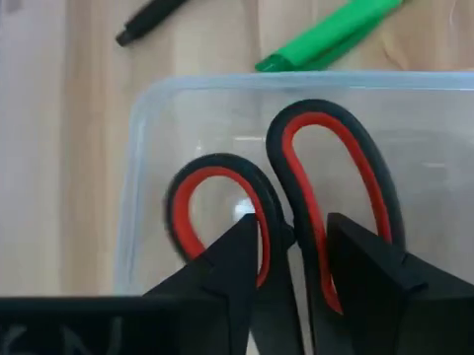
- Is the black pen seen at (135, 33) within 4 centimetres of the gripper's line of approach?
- no
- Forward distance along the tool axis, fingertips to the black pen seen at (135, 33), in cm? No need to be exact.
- Something like 9 centimetres.
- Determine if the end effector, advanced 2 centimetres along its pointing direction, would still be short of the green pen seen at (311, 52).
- yes
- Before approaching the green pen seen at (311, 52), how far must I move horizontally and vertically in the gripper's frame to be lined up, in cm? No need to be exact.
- Move 1 centimetre to the right and 6 centimetres up.
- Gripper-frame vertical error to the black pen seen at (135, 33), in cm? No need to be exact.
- For the arm to point straight at the black pen seen at (135, 33), its up/down shift in the tool frame is 7 centimetres up.
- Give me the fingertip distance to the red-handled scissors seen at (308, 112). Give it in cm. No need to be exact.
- 4 centimetres away.
